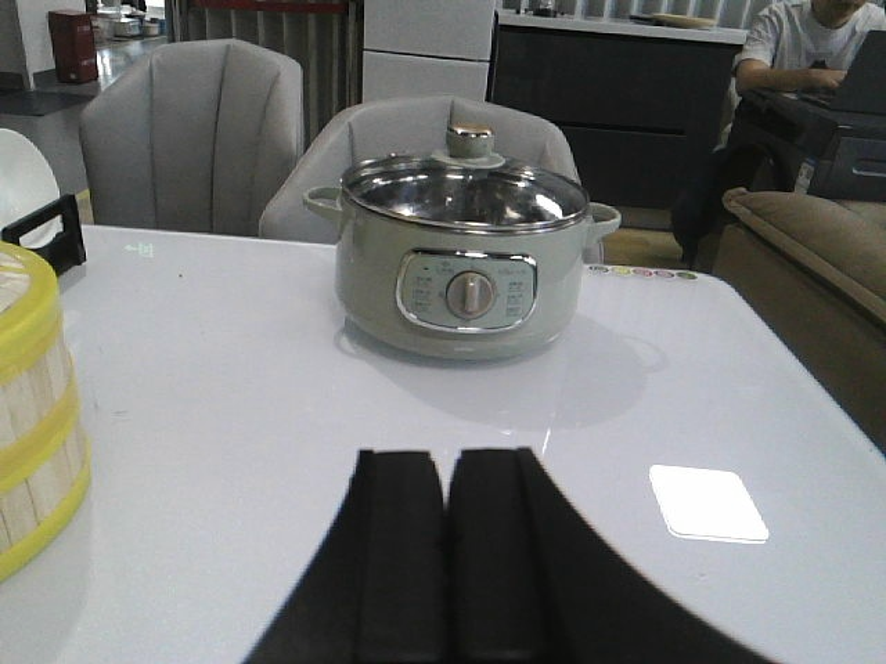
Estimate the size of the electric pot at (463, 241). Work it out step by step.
Actual span ≈ 25.1 cm
Edges: (342, 179), (570, 317)
Span in pixels = √((570 - 342)² + (317 - 179)²) = 267 px
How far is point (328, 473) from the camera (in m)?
0.487
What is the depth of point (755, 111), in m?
2.140
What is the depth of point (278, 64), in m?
1.441
